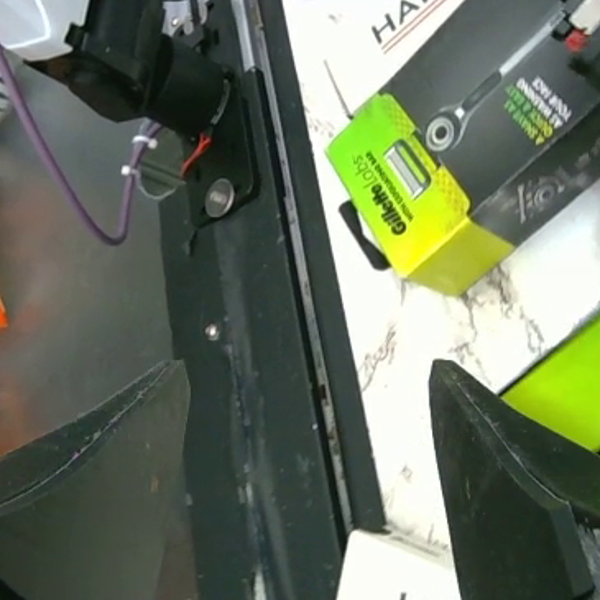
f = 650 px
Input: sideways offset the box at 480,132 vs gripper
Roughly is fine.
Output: Estimate: 8 cm to the right.
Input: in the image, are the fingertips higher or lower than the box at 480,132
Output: The fingertips are lower in the image.
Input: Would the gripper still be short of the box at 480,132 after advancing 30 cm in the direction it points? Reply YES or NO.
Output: NO.
